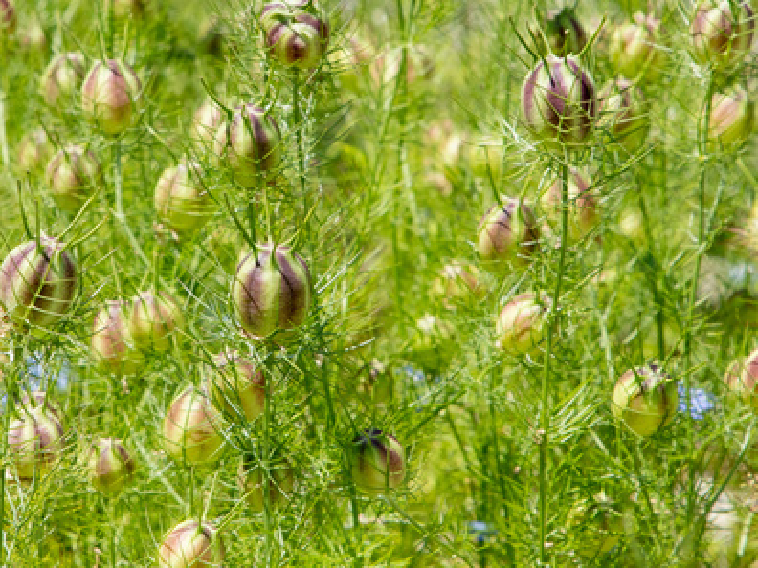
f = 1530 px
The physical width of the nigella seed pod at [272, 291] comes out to 2.2 centimetres.
